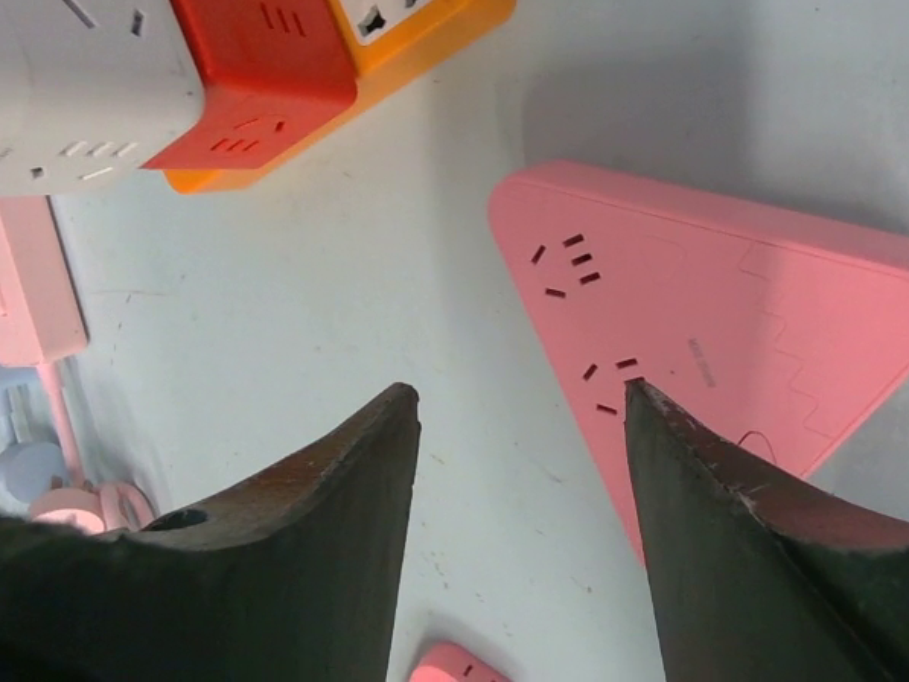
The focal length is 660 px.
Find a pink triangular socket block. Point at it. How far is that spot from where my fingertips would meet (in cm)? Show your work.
Where the fingertips would meet: at (520, 395), depth ≈ 14.9 cm
Pink triangular socket block: at (771, 308), depth ≈ 17.6 cm
Ahead = object depth − fingertip depth = 17.6 − 14.9 = 2.7 cm
Right of the fingertips ≈ 6.8 cm
Down from the fingertips ≈ -2.0 cm
Distance = √(ahead² + right² + down²) = √(2.7² + 6.8² + (-2.0)²) = 7.6 cm
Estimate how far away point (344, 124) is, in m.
0.27
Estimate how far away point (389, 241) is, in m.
0.27
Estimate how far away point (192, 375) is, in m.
0.34
